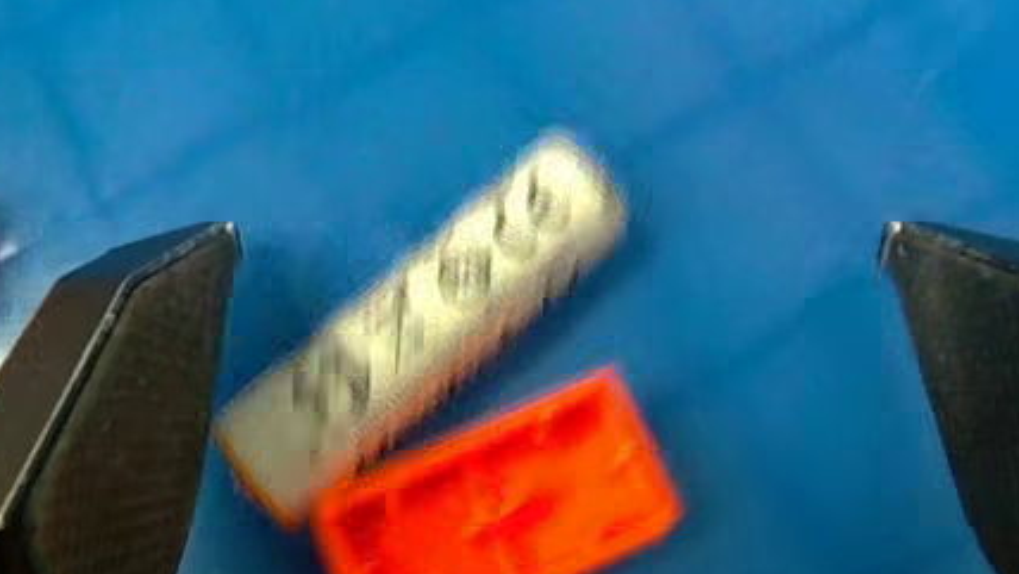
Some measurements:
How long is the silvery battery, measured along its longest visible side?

Around 5.4 centimetres, longest side.

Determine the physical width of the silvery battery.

Best guess: 1.4 centimetres.

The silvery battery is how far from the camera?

10.0 centimetres or so.

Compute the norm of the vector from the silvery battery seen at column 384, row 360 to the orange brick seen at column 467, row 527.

I get 1.9 centimetres.

